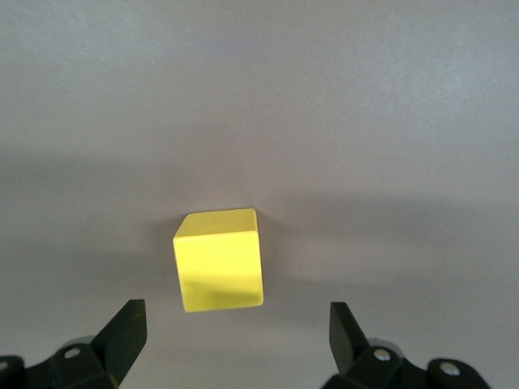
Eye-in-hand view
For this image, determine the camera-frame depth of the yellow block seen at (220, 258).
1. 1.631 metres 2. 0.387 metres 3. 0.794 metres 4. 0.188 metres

4.

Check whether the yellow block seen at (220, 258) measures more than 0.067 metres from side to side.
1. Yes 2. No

2.

